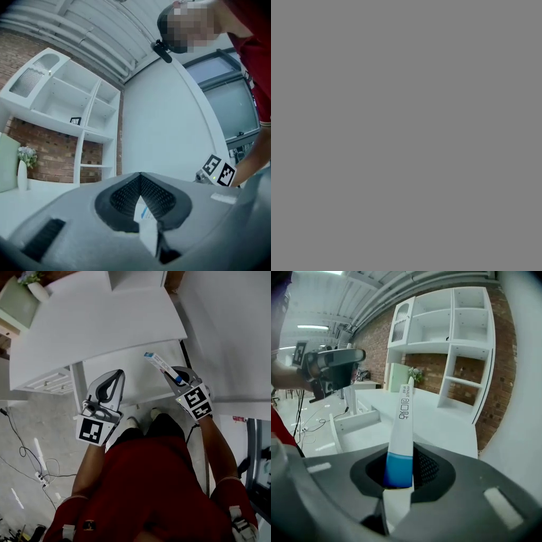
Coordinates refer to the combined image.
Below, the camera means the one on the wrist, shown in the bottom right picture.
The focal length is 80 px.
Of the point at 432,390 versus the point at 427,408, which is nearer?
the point at 427,408

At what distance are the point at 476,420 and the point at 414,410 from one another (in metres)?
0.425

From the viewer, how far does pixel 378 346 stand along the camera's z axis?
4.668 ft

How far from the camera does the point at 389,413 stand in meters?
0.418

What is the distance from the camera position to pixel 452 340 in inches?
16.39

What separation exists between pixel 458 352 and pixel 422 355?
1.614 feet

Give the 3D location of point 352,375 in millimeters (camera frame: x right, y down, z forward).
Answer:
(-140, -79, 177)

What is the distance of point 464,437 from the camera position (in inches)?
12.41

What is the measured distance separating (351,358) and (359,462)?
0.181m

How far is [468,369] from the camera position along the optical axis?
61.6cm

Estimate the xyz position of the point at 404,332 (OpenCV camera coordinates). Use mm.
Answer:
(-16, -735, 622)

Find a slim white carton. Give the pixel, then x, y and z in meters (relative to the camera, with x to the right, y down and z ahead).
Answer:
(402, 422), at (-0.006, 0.020, 0.101)

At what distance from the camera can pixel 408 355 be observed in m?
1.018

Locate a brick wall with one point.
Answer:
(501, 350)

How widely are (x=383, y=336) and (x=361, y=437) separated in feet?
6.086

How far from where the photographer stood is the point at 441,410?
22.43 inches

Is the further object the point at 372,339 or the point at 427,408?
the point at 372,339

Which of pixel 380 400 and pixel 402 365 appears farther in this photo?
pixel 402 365

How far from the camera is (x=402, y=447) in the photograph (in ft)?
0.263
